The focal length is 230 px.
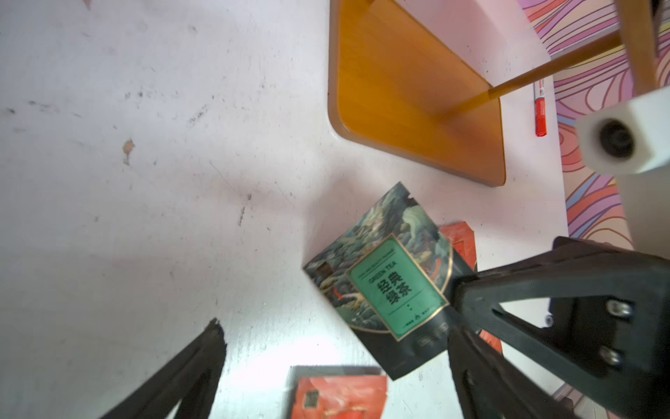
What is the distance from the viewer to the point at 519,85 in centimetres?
29.7

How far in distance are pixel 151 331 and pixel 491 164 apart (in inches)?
14.33

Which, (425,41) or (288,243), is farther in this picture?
(425,41)

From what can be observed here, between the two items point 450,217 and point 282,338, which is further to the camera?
point 450,217

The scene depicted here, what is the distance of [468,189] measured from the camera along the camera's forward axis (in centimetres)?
28.4

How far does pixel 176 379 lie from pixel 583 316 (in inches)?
7.26

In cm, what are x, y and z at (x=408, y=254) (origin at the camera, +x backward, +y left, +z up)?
(-13.8, -4.2, -2.6)

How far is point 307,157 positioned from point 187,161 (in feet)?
0.23

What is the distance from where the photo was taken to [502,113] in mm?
371

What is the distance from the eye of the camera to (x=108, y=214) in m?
0.10

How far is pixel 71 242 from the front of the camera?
0.303ft

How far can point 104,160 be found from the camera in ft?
0.33

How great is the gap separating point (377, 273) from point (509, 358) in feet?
0.97

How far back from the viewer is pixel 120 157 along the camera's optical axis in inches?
4.07

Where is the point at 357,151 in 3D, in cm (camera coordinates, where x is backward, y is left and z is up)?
(-18.4, -1.6, 4.0)

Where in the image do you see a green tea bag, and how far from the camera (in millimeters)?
(391, 287), 140 millimeters

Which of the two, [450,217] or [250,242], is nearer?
[250,242]

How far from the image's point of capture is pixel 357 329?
148mm
